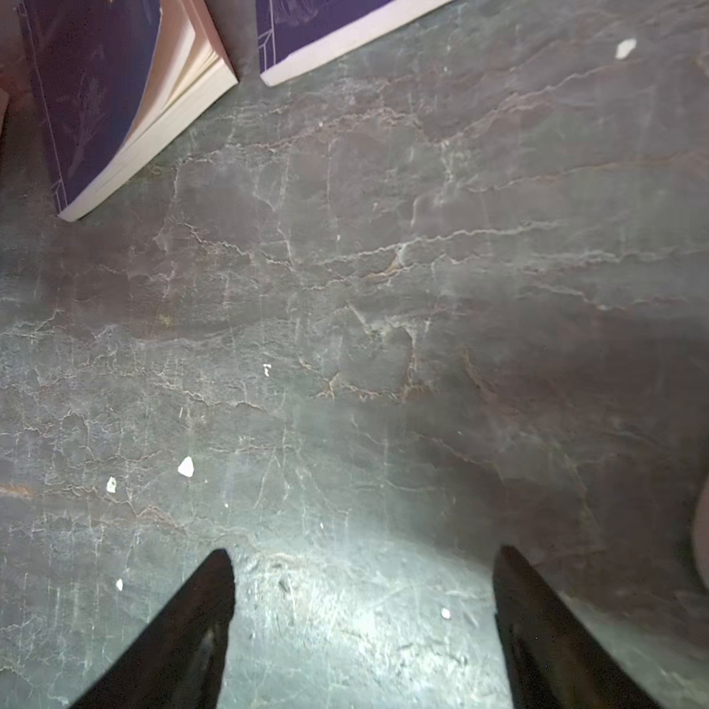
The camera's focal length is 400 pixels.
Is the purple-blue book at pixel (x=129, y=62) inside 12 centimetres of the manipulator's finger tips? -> No
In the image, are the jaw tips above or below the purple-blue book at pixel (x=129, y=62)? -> Below
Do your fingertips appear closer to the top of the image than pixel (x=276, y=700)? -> Yes
